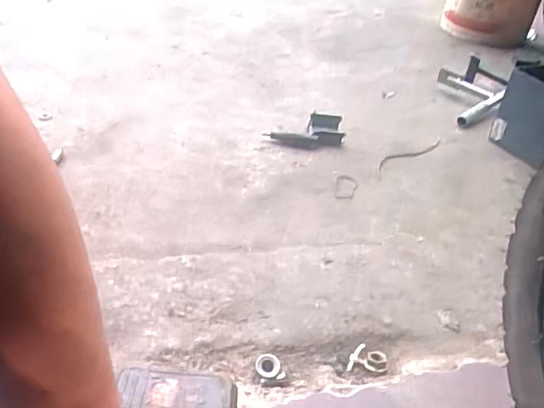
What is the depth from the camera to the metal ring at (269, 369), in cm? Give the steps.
Edges: (254, 366), (281, 366)
Real size across the line of sight: about 2.9 cm
Size in the image = 281 - 254 = 27 px
Focal length: about 540 px
Depth = focal length * real size / size in the image = 540 * 2.9 / 27 = 58.0 cm
